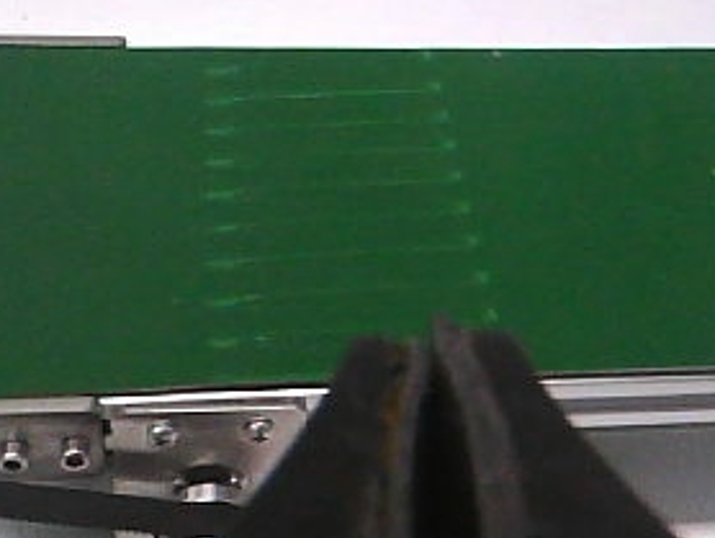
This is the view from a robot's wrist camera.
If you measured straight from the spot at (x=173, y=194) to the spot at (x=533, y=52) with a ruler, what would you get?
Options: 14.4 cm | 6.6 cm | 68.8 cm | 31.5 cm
14.4 cm
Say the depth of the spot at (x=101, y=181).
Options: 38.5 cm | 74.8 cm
38.5 cm
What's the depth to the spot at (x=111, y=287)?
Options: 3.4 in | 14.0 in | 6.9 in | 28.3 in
14.0 in
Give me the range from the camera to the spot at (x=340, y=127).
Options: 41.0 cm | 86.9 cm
41.0 cm
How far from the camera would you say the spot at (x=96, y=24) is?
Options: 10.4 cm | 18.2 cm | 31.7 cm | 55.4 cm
55.4 cm
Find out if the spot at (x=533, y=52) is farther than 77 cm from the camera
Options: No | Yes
No
